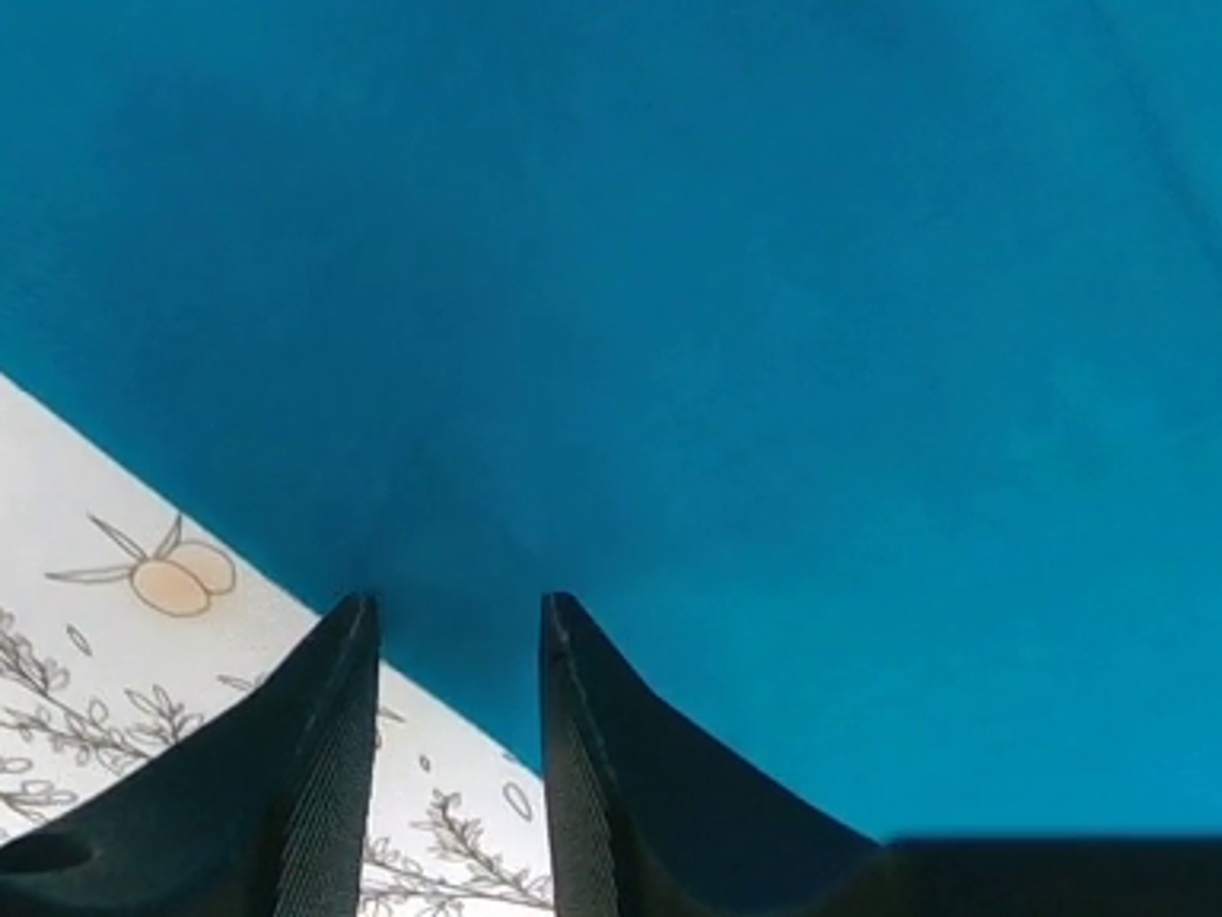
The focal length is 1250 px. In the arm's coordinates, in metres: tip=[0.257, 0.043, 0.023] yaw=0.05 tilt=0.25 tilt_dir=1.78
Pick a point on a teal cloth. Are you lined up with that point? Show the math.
Teal cloth: pixel (816, 173)
Spot straight below the gripper: (459, 553)
Gap right in the image ~ 0.037 m
Gap up in the image ~ 0.051 m
Image right, in the arm's axes = (cos(yaw), sin(yaw)) = (cos(0.05), sin(0.05)) = (0.999, 0.050)
Image up, in the arm's axes = (-sin(yaw), cos(yaw)) = (-0.050, 0.999)
Move = gap right * image right + gap up * image up = 0.037 * (0.999, 0.050) + 0.051 * (-0.050, 0.999) = (0.034, 0.053) m
Target = tip + move = (0.257, 0.043) + (0.034, 0.053) = (0.291, 0.096) m
Distance to move = sqrt(0.034**2 + 0.053**2) = 0.063 m
Lined up (within 0.02 m)? 0.063 >= 0.02, so no
